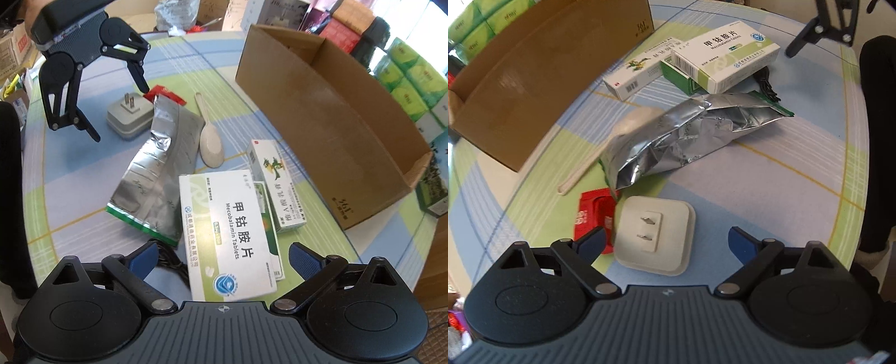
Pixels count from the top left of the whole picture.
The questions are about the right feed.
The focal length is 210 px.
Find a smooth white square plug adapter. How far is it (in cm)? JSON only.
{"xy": [655, 233], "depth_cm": 15.2}
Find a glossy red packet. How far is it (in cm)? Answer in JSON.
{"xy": [590, 212], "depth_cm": 17.7}
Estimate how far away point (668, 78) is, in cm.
25.6
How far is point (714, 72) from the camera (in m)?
0.18
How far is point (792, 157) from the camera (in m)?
0.19
